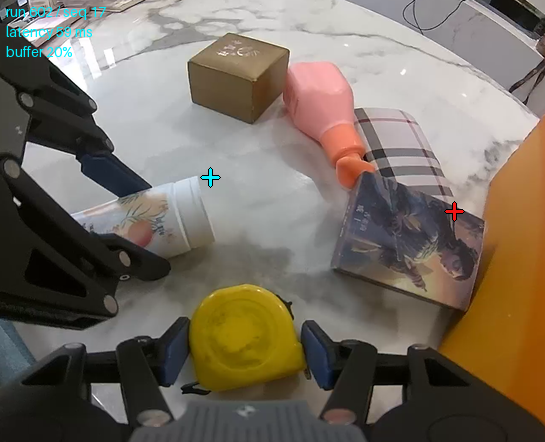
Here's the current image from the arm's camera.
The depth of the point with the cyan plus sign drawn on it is two hundred eleven millimetres.
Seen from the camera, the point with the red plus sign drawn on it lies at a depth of one hundred sixty-four millimetres.
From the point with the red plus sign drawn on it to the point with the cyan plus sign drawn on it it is one hundred fifty-seven millimetres.
